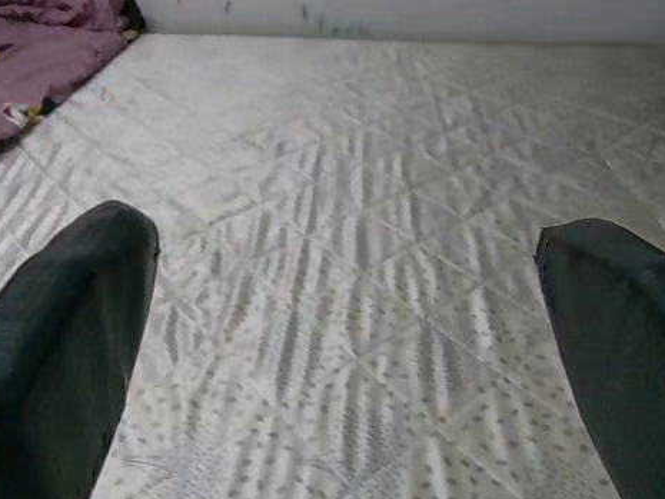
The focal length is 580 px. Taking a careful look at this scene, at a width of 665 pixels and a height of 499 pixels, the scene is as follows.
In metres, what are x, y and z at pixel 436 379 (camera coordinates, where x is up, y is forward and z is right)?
(-0.125, 0.576, 0.100)

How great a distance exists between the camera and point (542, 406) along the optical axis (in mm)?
556

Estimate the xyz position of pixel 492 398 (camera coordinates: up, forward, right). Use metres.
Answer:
(-0.138, 0.561, 0.149)

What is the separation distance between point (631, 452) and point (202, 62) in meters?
1.266

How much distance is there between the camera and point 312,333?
616 millimetres

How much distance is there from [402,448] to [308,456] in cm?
8.2

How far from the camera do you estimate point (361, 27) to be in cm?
136.8

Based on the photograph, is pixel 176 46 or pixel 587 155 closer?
pixel 587 155

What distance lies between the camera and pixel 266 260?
2.317 feet

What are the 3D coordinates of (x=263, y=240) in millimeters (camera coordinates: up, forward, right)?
(11, 737, -88)

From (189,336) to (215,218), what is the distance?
0.699 ft

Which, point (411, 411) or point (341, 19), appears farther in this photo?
point (341, 19)

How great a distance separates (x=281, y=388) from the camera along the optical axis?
22.05 inches

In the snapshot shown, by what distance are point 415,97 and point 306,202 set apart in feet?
1.343

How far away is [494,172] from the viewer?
88.7 cm

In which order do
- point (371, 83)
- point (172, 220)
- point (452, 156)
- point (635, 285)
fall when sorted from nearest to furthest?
point (635, 285)
point (172, 220)
point (452, 156)
point (371, 83)

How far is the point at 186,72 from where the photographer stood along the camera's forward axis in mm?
1181

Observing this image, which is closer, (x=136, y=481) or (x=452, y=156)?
(x=136, y=481)

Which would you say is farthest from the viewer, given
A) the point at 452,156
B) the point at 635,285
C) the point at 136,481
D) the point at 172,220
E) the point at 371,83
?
the point at 371,83

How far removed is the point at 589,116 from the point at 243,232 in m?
0.680

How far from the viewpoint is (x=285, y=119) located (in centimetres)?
101.1

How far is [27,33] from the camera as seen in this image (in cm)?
124.7

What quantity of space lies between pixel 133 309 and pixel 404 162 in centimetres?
83.9
